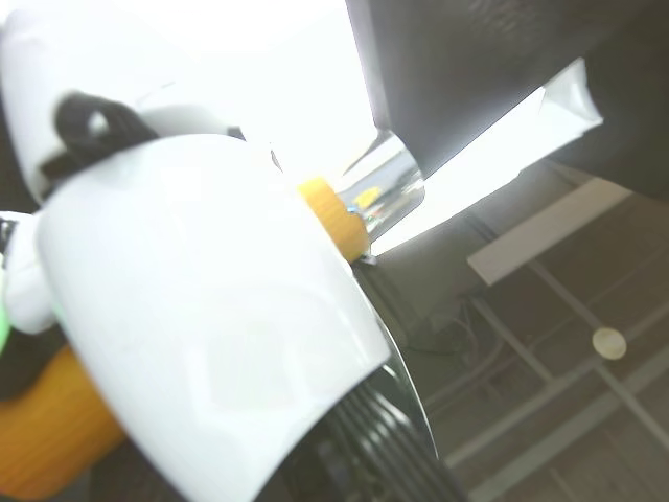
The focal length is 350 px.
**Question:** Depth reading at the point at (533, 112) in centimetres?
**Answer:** 55.1 centimeters

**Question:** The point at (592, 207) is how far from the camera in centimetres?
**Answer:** 194.0 centimeters

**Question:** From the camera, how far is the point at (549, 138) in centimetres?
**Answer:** 59.8 centimeters

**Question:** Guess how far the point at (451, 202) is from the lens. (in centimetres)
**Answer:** 64.8 centimeters

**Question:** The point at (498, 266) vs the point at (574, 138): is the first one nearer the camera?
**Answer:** No

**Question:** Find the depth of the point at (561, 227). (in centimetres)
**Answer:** 193.5 centimeters

